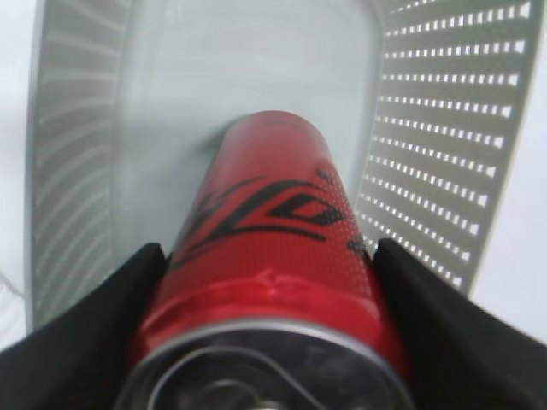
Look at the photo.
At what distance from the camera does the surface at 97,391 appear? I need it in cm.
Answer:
7.1 cm
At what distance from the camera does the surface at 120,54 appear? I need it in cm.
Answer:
18.4 cm
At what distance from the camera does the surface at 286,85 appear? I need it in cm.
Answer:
19.8 cm
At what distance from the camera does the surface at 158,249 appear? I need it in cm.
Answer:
11.3 cm
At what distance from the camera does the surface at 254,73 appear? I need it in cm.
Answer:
19.4 cm
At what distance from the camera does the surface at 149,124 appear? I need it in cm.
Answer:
19.6 cm
